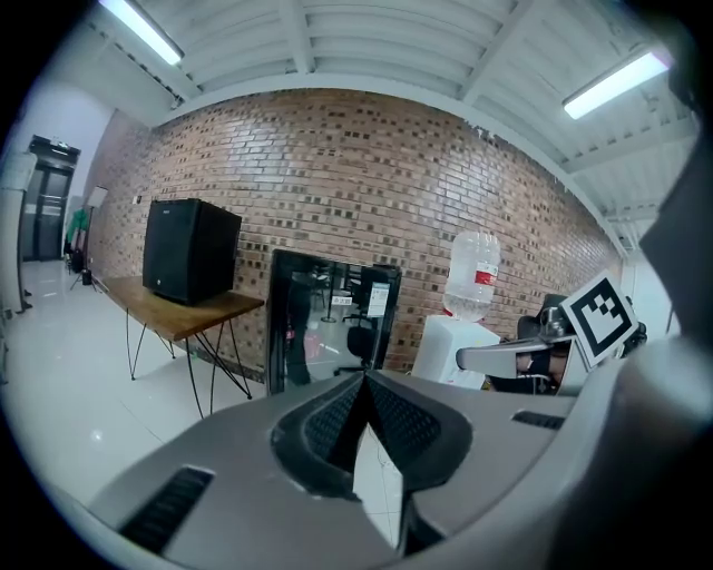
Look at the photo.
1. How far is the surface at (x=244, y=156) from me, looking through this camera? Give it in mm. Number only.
967
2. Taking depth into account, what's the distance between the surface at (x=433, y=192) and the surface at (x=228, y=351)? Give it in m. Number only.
1.982
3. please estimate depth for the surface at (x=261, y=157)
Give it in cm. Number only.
97.6
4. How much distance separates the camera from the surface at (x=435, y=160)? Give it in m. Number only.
1.017
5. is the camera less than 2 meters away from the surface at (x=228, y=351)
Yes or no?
Yes.
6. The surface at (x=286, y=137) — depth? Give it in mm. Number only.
967
